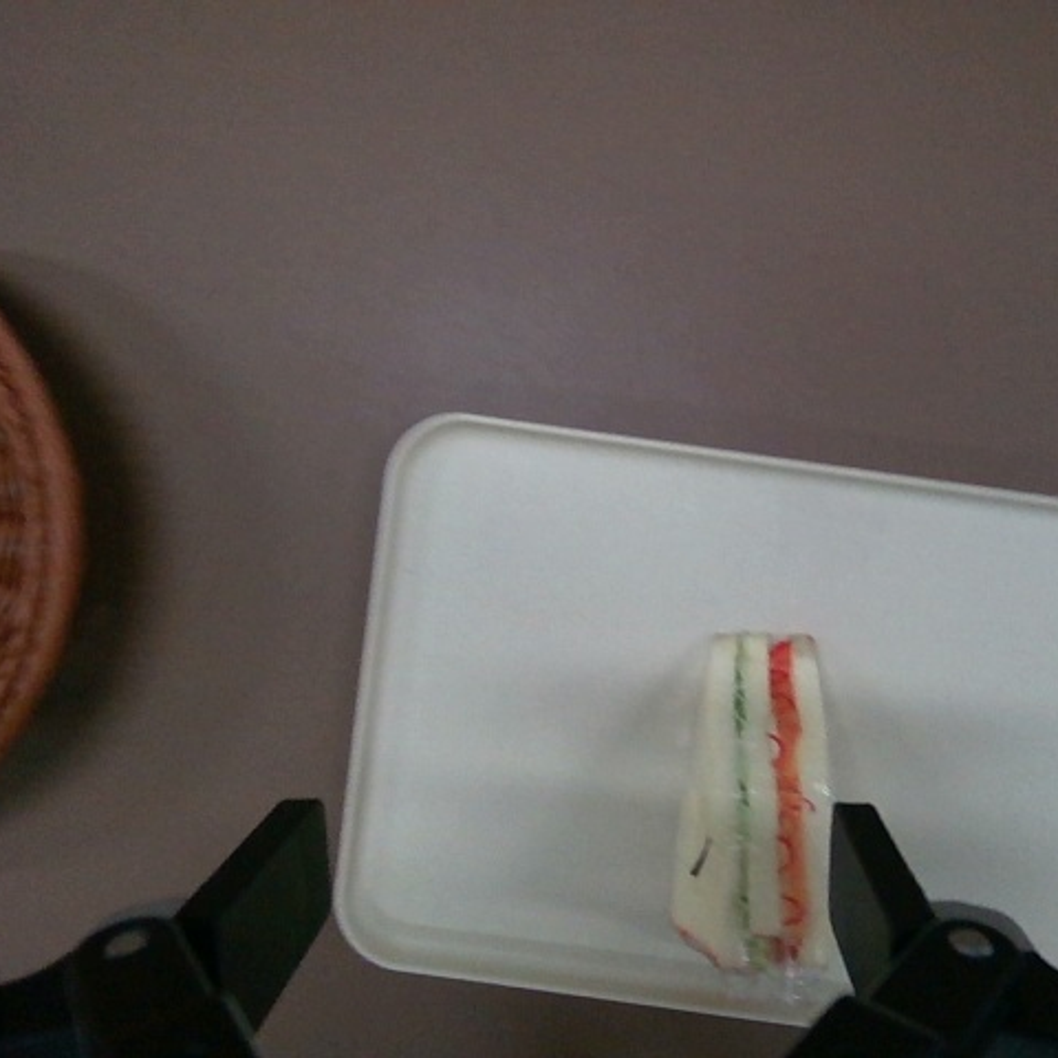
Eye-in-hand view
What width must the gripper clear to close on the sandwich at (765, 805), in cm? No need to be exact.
Just about 7 centimeters.

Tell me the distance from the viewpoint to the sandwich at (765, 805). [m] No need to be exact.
0.36 meters or so.

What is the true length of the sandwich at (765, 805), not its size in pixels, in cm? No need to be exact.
My estimate is 14 centimeters.

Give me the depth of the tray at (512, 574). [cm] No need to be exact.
Maybe 40 centimeters.

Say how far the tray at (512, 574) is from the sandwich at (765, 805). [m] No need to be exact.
Roughly 0.16 meters in a straight line.

